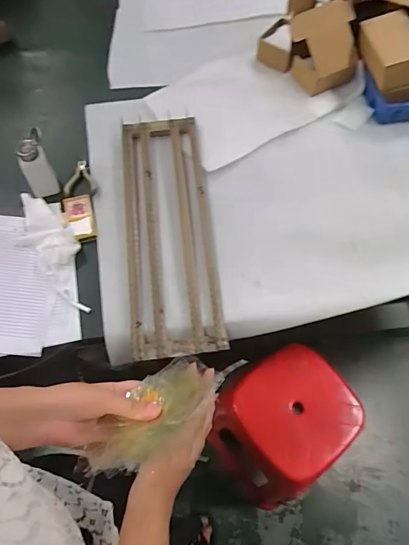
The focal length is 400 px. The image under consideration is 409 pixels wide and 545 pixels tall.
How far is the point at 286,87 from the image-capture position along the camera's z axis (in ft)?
3.41

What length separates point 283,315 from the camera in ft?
2.50

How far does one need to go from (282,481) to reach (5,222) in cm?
99.6

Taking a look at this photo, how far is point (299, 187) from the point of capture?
882mm

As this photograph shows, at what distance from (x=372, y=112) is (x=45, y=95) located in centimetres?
83.1

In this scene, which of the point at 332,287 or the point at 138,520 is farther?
the point at 332,287

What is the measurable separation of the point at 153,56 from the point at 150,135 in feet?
1.47

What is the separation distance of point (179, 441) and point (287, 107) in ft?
2.76

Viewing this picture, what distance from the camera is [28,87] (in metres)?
1.08

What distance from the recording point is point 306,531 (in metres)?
1.21

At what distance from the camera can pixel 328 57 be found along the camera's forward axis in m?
1.05

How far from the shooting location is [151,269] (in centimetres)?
80.0

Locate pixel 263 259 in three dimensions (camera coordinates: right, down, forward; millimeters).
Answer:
(119, -25, 820)

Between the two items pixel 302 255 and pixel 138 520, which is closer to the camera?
pixel 138 520

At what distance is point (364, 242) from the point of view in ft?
2.67

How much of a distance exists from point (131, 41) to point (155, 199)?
0.66 meters

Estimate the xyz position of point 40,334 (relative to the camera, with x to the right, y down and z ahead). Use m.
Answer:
(-0.305, 0.115, 0.750)

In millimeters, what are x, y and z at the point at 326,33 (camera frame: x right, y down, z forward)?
(302, -589, 1003)

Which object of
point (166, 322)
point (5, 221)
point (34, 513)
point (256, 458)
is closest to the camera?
point (34, 513)

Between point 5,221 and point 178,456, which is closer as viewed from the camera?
point 178,456

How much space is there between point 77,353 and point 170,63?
94.4 cm

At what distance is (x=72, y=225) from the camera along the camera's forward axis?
0.82 meters

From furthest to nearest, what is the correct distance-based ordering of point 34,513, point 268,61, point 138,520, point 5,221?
point 268,61, point 5,221, point 138,520, point 34,513
